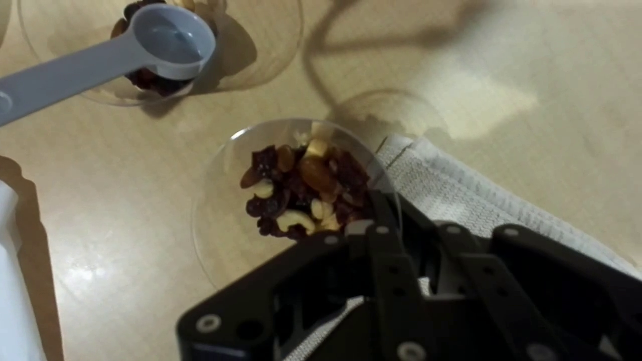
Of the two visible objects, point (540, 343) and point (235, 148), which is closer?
point (540, 343)

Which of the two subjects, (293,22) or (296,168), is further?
(293,22)

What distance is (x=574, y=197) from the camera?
26.9cm

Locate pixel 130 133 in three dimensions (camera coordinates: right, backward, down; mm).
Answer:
(-123, -234, -31)

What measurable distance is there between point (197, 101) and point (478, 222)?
20.7 cm

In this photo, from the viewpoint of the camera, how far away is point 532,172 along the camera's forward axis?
265mm

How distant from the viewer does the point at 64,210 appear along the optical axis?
0.758 ft

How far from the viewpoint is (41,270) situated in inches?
9.05

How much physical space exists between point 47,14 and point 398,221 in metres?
0.246

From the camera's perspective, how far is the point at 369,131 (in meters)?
0.252

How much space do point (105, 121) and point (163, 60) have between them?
0.073 m

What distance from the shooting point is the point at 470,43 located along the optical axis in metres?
0.258

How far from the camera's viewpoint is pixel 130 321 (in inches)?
9.32

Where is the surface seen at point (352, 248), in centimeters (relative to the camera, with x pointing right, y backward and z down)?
(1.0, -12.6, 2.3)

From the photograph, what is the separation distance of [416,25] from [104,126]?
216mm

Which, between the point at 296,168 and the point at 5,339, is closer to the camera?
the point at 296,168

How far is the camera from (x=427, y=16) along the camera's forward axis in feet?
0.833
